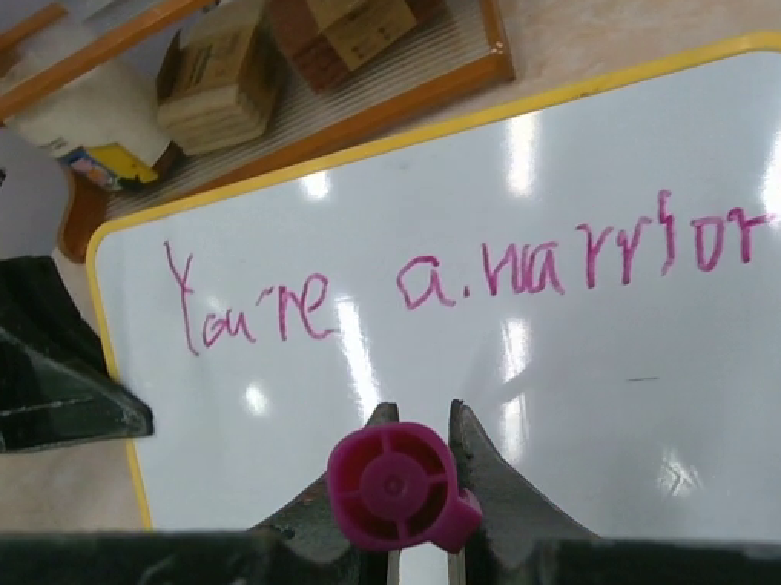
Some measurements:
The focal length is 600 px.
To grasp the pink marker, the gripper must open about 0.7 in.
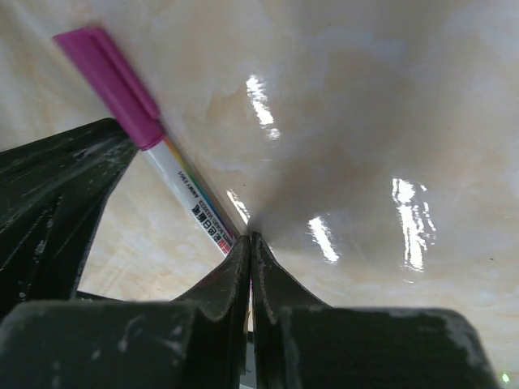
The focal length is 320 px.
To grasp the magenta cap, the gripper must open about 0.6 in.
